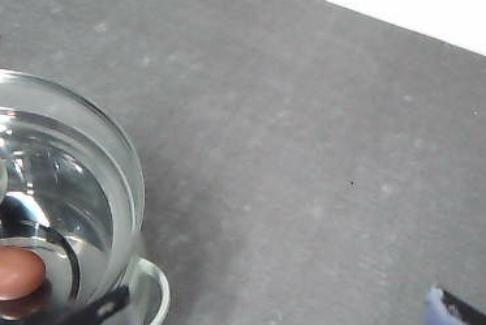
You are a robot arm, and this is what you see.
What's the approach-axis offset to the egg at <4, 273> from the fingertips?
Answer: 0.27 m
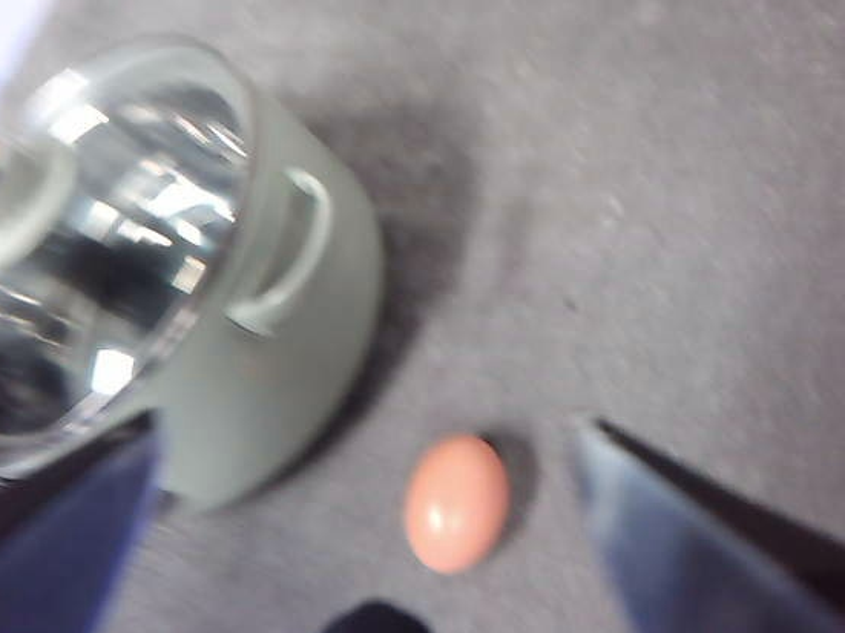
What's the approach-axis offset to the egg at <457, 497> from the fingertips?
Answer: 0.13 m
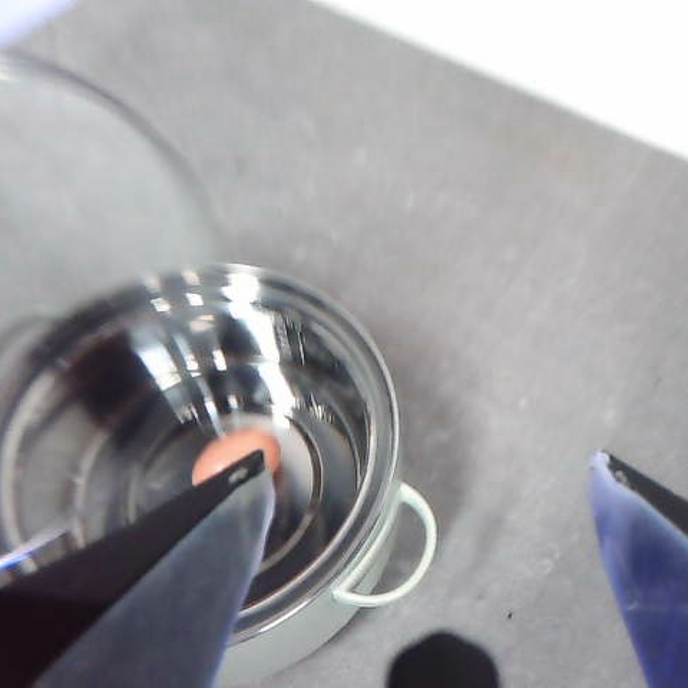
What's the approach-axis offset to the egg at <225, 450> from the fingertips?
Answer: 0.25 m
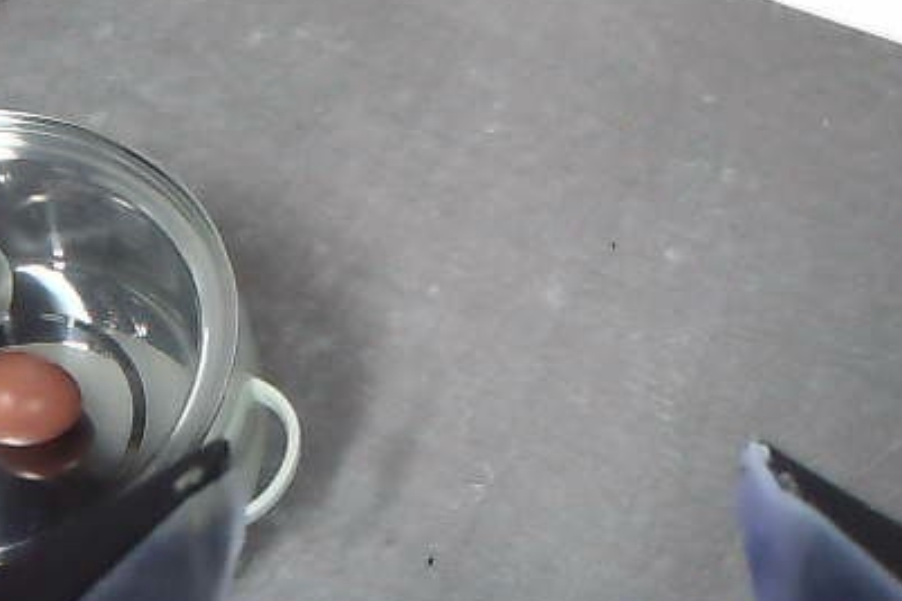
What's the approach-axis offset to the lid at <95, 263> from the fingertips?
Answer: 0.35 m
